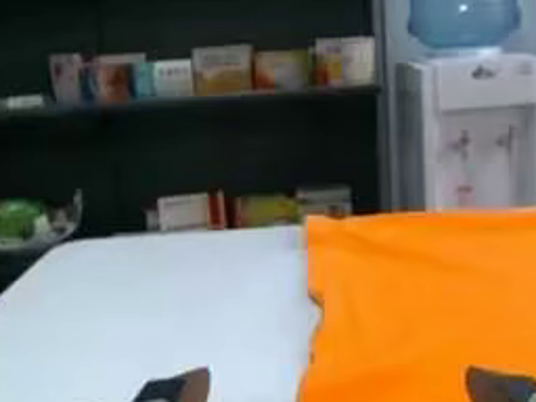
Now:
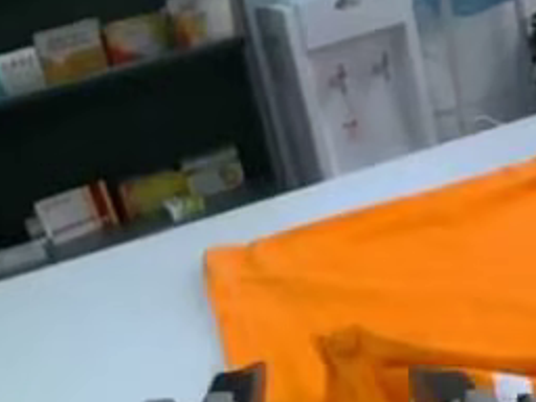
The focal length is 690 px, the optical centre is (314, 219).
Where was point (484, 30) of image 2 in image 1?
out of view
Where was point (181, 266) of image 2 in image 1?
[280, 257]
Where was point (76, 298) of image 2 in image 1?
[187, 263]
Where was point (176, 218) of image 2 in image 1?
hidden
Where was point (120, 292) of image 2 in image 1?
[225, 265]
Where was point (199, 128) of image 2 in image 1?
[320, 163]
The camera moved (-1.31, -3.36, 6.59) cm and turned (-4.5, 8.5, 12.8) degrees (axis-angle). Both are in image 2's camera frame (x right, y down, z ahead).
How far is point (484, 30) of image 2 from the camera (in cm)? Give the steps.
Same point in image 1: out of view, so can't triangulate
Estimated depth ≈ 199.3 cm
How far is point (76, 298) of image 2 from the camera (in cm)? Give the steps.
Same point in image 1: (187, 263)
Lens distortion: small
Without the rotation = (187, 263) rotated by (4.5, -8.5, -12.8) degrees = (86, 249)
Shift in y = 249 - 298 = -49 px
Pixels from centre = 249 - 219 = 30 px
Depth = (focal length * move down - pixels from centre * move ahead) / shift = (690 * (-3.36) - 30 * 6.59) / (-49) = (-2318.4 - 197.7) / (-49) = -2516.1 / (-49) = 51.3 cm
